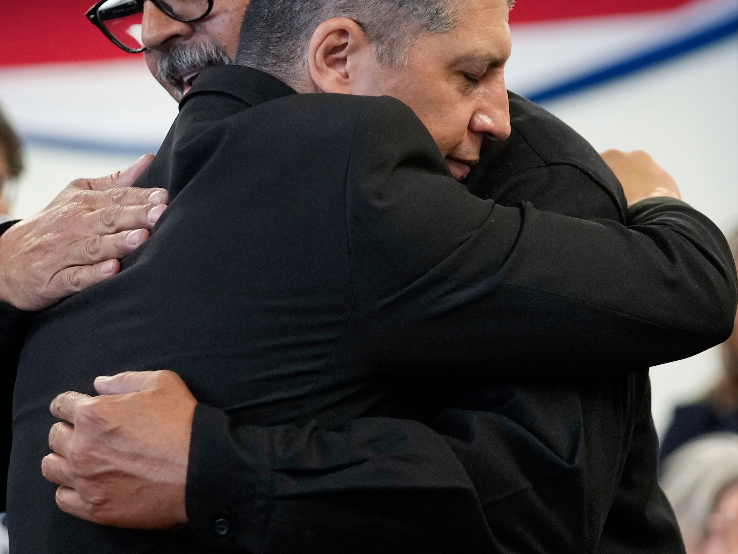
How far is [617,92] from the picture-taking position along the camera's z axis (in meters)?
13.2

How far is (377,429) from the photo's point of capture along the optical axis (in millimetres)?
2829

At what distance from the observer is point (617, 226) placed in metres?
2.98

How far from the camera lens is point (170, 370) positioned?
296 centimetres

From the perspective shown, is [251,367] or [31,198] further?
[31,198]

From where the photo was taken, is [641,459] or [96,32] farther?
[96,32]

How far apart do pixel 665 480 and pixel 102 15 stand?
3.98m

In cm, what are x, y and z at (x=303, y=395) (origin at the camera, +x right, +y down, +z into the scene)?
(-5, 9, 289)

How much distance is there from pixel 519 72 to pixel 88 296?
10470 mm

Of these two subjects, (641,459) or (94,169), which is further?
(94,169)

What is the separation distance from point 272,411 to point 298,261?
0.40 ft

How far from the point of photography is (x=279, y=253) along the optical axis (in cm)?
287

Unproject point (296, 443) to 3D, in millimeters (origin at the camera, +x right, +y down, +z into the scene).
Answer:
(-52, 119, 2834)

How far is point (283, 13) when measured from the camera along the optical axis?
10.1 ft

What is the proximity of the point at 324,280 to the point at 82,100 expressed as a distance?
1222 centimetres

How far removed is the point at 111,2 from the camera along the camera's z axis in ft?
12.9

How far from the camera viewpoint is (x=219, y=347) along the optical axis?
2.93m

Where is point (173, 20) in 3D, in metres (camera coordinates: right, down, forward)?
(-0.18, -0.24, 3.74)

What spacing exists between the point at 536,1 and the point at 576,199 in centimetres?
1048

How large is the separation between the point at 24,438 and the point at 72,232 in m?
0.18

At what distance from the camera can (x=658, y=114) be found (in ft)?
43.0
